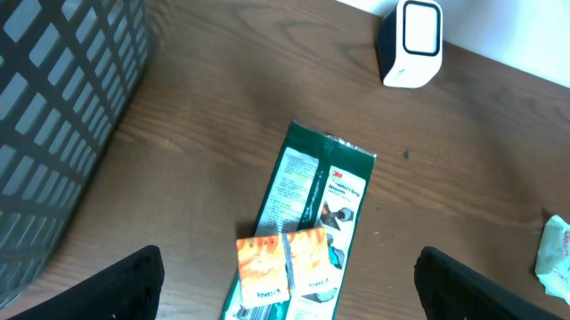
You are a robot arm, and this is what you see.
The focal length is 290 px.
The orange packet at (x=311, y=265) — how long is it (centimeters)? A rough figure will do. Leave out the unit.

7

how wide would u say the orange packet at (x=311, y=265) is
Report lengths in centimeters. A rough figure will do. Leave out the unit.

5

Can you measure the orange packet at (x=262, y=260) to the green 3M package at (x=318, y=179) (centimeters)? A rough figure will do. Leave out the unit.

14

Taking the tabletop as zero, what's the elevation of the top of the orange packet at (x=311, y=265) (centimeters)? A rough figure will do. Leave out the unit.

4

